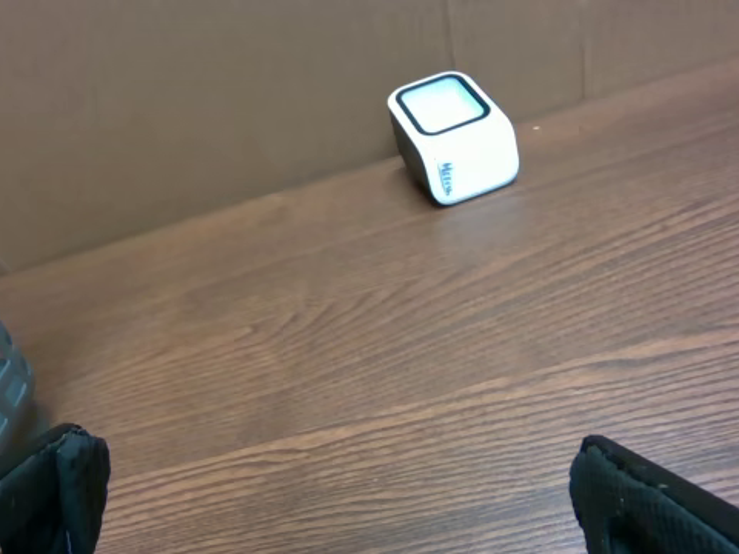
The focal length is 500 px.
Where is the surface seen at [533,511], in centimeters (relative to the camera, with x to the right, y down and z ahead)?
(7.6, 11.0, 23.8)

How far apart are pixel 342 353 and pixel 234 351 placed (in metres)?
0.091

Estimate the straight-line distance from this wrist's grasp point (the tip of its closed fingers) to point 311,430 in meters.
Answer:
0.222

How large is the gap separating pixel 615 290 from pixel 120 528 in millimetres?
343

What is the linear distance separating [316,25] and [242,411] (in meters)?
0.417

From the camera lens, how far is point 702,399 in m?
0.266

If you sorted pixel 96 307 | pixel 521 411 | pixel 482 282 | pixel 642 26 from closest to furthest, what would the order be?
pixel 521 411 → pixel 482 282 → pixel 96 307 → pixel 642 26

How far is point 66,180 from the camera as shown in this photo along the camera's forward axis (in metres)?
0.608

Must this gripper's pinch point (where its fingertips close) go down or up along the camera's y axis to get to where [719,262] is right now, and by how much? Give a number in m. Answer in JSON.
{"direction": "up", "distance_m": 0.044}

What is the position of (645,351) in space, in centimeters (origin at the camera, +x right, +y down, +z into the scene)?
(15.8, 4.3, 29.7)

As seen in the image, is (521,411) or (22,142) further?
(22,142)

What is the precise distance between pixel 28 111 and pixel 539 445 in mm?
636

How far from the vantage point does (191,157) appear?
60.7cm

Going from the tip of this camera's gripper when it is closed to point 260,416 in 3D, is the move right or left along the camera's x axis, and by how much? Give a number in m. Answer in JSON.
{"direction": "left", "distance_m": 0.064}

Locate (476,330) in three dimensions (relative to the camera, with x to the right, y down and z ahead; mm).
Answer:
(72, 36, 344)

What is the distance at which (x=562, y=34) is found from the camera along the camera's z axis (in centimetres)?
56.8

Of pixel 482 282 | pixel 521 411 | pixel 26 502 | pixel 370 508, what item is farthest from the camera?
pixel 482 282

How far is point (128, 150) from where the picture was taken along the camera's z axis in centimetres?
59.3

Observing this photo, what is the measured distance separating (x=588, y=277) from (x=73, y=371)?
421mm

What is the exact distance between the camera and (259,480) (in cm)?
28.4

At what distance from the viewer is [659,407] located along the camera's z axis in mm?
268

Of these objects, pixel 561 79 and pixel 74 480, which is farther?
pixel 561 79

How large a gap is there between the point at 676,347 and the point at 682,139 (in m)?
0.275

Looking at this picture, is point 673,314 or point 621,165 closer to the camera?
point 673,314

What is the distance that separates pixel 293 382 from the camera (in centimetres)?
34.3

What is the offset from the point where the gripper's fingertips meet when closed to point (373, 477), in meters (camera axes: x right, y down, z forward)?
(0.009, 0.075, 0.176)

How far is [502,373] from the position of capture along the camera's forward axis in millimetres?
308
